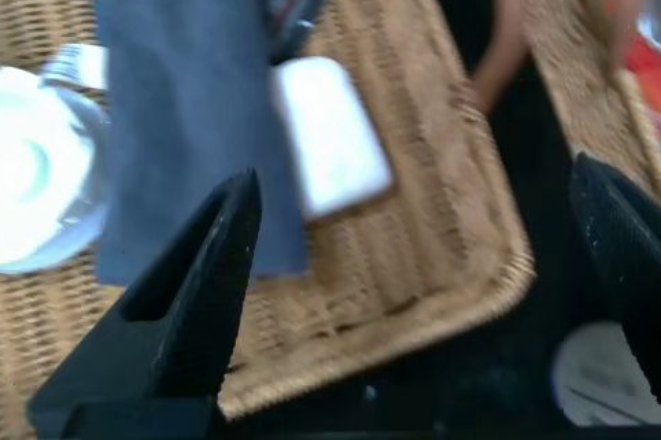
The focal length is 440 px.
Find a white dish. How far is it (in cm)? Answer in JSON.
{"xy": [11, 167], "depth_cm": 22.4}
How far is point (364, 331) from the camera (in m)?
0.235
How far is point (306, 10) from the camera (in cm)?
27.2
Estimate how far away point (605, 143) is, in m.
0.251
